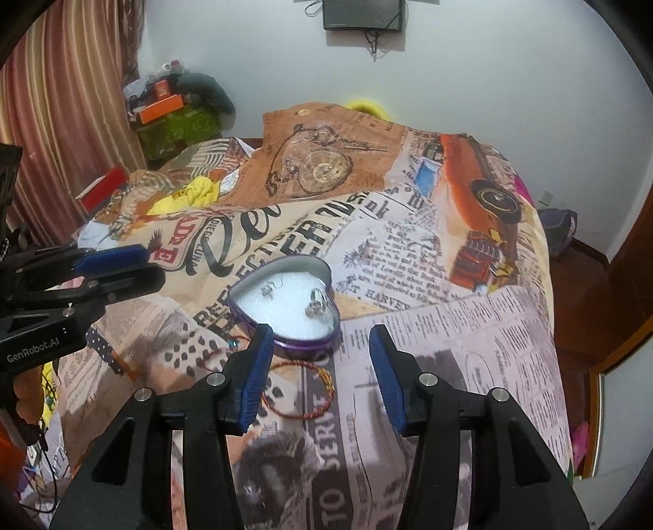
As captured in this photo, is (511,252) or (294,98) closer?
(511,252)

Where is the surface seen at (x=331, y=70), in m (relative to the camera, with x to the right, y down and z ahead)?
(0.071, -1.094, 1.063)

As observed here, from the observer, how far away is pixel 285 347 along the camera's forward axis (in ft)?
0.632

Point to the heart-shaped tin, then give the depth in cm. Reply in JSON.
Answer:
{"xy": [325, 269], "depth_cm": 24.6}

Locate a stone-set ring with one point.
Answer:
[316,307]

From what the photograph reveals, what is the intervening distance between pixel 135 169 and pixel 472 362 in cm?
204.9

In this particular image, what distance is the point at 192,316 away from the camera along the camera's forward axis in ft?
0.784

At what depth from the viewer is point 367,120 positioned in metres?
0.666

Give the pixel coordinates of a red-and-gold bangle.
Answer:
[300, 389]

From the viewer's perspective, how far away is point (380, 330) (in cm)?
11.1

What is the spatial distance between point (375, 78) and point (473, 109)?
54.4 cm

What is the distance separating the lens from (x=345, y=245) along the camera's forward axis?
306 millimetres

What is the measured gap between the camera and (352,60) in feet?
3.215

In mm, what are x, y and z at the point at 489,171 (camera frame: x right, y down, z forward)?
(450, -259, 513)

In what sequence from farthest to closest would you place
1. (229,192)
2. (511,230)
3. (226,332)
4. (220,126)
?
1. (220,126)
2. (229,192)
3. (511,230)
4. (226,332)

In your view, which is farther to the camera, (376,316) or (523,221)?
(523,221)

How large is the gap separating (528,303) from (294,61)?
1541 mm

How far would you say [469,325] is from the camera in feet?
0.718

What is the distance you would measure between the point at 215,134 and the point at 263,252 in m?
1.708

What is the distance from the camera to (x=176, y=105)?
1.082m
